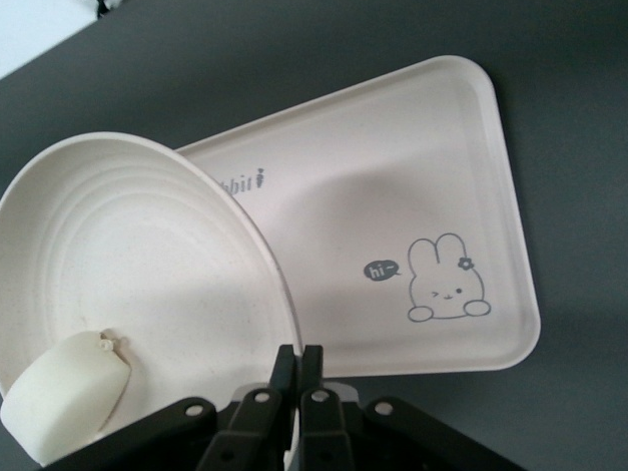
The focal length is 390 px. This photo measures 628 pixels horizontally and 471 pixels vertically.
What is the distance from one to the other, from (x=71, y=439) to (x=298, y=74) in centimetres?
28.4

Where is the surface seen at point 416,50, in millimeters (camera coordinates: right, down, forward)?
(74, -134, 280)

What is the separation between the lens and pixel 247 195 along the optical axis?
34.0 cm

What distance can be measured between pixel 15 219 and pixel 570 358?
0.334 m

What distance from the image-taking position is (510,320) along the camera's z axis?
26.4 centimetres

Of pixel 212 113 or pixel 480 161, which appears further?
pixel 212 113

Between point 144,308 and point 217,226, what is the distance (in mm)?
57

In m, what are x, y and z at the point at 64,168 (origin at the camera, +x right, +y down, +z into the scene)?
(-0.110, -0.029, 0.171)

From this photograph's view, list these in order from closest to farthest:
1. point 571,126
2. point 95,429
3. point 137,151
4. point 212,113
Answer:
point 137,151, point 95,429, point 571,126, point 212,113

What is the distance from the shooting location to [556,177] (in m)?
0.252

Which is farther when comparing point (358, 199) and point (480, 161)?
point (358, 199)

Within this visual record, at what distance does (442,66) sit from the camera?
268 mm

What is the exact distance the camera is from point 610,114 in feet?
0.783

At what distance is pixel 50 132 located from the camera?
0.439 metres

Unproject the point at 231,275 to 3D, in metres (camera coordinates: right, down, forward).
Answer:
(-0.035, 0.017, 0.167)

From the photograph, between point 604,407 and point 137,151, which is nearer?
point 137,151

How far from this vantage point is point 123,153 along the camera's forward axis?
16.8 centimetres

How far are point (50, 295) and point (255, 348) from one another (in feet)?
0.366

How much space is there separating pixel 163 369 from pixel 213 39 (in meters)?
0.288

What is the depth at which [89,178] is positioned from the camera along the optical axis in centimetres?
17.2

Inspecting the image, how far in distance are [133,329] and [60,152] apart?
0.087m

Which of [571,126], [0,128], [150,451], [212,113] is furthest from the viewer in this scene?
[0,128]

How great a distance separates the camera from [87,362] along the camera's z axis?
185 mm
